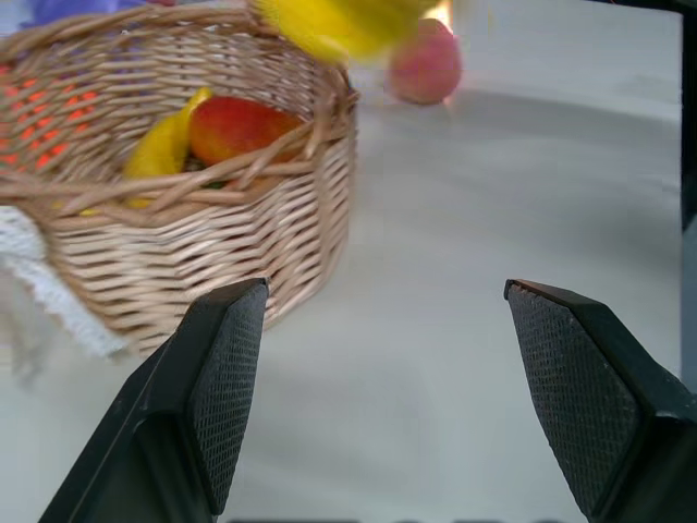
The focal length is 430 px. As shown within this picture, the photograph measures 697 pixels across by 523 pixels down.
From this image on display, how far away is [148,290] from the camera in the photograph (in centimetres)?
17.6

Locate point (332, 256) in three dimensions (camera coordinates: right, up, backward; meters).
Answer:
(-0.008, 0.004, -0.248)

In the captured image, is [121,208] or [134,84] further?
[134,84]

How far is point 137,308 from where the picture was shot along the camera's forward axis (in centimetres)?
18.3

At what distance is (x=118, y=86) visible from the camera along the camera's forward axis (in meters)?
0.28

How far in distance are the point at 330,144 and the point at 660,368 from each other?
6.13 inches

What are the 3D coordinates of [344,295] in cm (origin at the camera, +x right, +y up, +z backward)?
(-0.1, -1.8, -24.1)

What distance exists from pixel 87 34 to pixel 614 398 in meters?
0.31

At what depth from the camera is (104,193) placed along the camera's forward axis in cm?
14.6

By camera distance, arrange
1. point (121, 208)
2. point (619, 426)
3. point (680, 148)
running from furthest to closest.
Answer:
point (680, 148), point (121, 208), point (619, 426)

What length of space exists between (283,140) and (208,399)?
126 millimetres

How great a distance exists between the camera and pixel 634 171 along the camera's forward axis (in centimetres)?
33.5

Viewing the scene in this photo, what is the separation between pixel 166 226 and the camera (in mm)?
155

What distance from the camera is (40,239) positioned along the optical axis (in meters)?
0.15

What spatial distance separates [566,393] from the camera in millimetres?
77

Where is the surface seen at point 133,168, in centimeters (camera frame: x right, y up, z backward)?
(-13.0, 5.7, -26.1)

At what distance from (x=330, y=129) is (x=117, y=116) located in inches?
7.19

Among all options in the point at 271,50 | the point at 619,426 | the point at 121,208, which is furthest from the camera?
the point at 271,50

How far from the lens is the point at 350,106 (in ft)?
0.67

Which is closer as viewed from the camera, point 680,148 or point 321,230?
point 321,230

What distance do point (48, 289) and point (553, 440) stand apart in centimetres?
18.4

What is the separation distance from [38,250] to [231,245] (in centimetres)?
6.8

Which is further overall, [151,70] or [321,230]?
[151,70]
